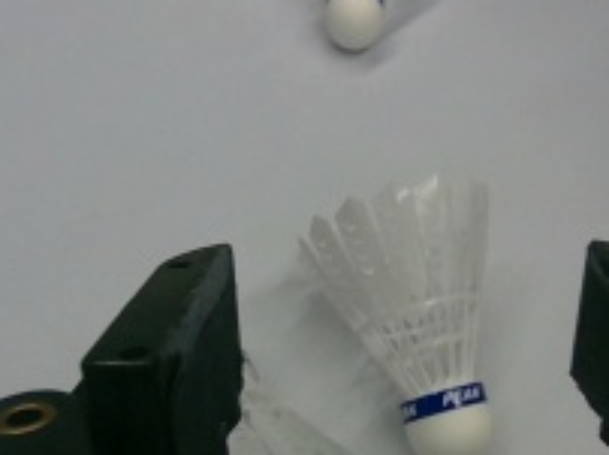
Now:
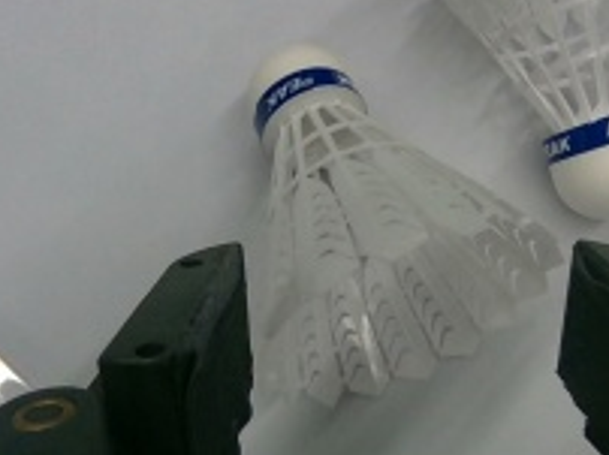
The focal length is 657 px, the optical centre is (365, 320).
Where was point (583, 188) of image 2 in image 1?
[431, 444]
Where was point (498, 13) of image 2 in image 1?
[362, 310]
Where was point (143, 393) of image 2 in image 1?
on the gripper
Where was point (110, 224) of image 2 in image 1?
out of view
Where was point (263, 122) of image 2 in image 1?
hidden
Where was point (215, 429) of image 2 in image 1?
on the gripper
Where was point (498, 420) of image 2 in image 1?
out of view
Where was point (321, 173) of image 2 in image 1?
hidden
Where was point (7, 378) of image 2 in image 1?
out of view
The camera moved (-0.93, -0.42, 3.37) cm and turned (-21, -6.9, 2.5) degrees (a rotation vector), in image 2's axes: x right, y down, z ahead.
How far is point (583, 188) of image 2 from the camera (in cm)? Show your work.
Same point in image 1: (431, 444)
Lens distortion: small
Corrected for the turn = (431, 444) rotated by (21, 6.9, -2.5) degrees = (513, 195)
Shift in x = 513 − 583 = -70 px
Pixels from centre = 513 − 365 = 148 px
Depth = (focal length × move right − pixels from centre × move ahead) ÷ shift = (657 × (-0.93) − 148 × 3.37) ÷ (-70) = (-611.01 − 498.76) ÷ (-70) = -1109.77 ÷ (-70) = 15.9 cm
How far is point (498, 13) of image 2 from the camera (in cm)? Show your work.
Same point in image 1: (362, 310)
Lens distortion: small
Corrected for the turn = (362, 310) rotated by (21, 6.9, -2.5) degrees = (439, 53)
Shift in x = 439 − 498 = -59 px
Pixels from centre = 439 − 365 = 74 px
Depth = (focal length × move right − pixels from centre × move ahead) ÷ shift = (657 × (-0.93) − 74 × 3.37) ÷ (-59) = (-611.01 − 249.38) ÷ (-59) = -860.39 ÷ (-59) = 14.6 cm
